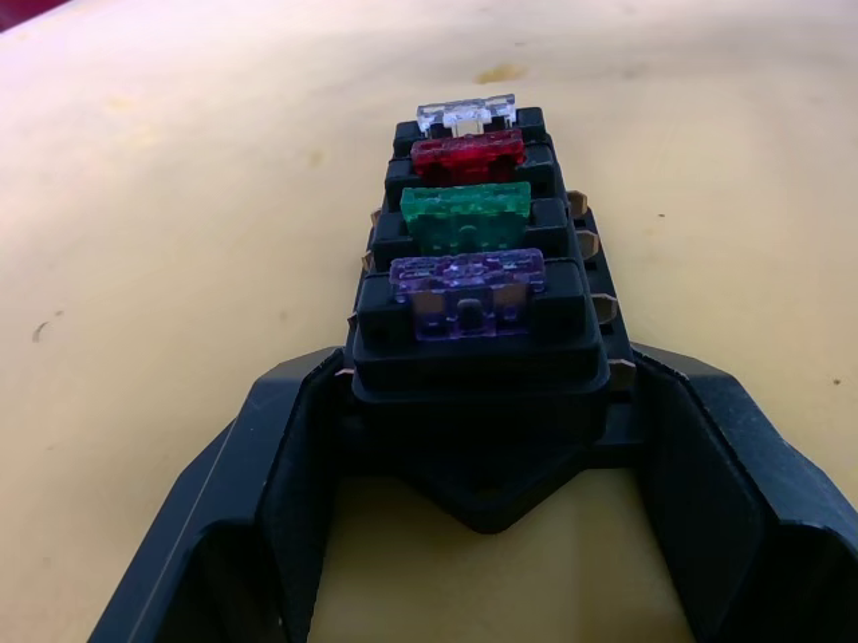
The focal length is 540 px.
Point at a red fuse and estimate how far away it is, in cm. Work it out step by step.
Position in the image: (484, 157)
Endpoints: (414, 167), (523, 153)
Apparent size = √((523 − 414)² + (167 − 153)²) = 110 px
Actual size ≈ 2.4 cm
Distance = focal length × actual size ÷ apparent size = 540 × 2.4 ÷ 110 = 11.8 cm
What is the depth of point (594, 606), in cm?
7.9
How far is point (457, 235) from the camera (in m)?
0.098
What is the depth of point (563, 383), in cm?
7.7
